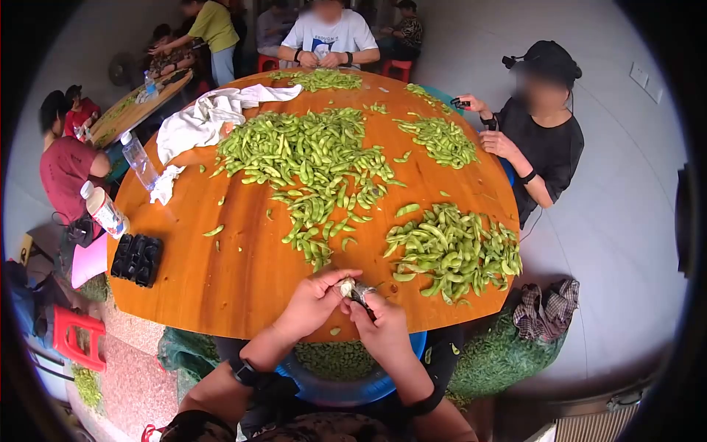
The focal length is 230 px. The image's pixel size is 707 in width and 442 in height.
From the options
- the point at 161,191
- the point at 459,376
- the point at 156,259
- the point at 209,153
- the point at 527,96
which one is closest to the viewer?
the point at 156,259

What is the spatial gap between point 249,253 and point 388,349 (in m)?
0.286

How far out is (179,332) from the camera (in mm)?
680

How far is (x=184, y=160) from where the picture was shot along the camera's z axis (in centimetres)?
50.3

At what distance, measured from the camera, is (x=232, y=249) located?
1.260 feet

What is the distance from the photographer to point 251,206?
0.442 meters

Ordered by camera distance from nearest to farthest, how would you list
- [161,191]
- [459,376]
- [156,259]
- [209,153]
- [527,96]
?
1. [156,259]
2. [161,191]
3. [209,153]
4. [527,96]
5. [459,376]

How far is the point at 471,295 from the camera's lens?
0.373 metres

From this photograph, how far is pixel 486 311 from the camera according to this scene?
36.0 centimetres

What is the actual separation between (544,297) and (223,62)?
2742mm

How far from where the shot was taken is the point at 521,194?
0.679 metres

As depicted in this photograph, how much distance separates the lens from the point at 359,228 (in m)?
0.436

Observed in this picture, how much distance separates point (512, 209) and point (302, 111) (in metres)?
0.710

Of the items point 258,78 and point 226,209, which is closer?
point 226,209

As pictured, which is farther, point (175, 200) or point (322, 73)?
point (322, 73)

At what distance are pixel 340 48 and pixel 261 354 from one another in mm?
1313

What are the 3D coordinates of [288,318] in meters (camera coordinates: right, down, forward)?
(-0.081, 0.131, 0.276)

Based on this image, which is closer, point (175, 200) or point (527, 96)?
point (175, 200)

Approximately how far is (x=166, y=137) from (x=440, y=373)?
1007mm

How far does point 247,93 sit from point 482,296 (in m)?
0.901

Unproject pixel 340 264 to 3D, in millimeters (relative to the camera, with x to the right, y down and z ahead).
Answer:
(-16, 75, 389)

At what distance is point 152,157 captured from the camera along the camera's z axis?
1.670 ft

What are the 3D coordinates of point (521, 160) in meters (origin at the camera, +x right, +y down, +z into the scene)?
(0.579, -0.200, 0.579)
